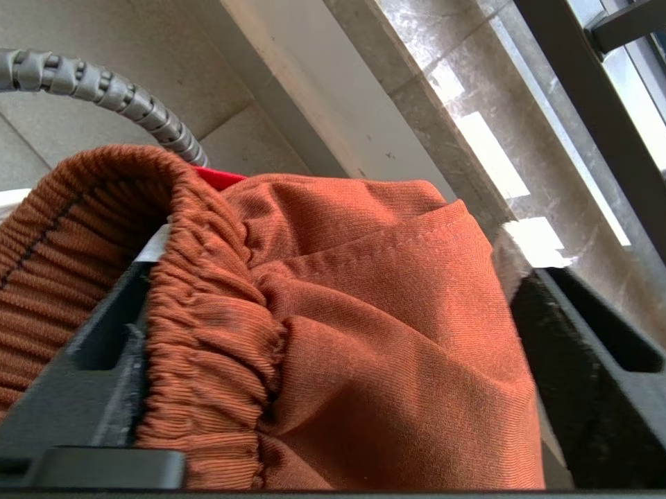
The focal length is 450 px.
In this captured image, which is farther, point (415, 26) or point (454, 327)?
point (415, 26)

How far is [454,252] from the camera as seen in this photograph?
0.476 ft

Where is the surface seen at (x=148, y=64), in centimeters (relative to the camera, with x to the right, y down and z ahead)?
(-21.3, -21.4, 51.1)

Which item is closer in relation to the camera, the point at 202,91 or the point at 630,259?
the point at 630,259

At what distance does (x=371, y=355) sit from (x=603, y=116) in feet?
1.076

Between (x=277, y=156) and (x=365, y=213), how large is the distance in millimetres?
445

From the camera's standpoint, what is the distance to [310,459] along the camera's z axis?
0.340ft

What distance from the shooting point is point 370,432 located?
104mm

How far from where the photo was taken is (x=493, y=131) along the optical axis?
358mm

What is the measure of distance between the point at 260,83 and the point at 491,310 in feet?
1.527

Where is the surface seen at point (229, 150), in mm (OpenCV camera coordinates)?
(-126, -122, 548)

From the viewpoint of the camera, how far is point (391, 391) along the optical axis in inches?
4.13

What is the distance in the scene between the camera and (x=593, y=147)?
0.378 meters

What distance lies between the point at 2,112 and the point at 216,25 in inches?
9.75

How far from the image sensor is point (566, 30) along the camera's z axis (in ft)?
1.045

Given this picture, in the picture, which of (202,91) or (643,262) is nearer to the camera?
(643,262)

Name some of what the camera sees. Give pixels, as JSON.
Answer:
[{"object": "gathered waistband", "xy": [198, 333]}]

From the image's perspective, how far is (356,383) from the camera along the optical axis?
103mm
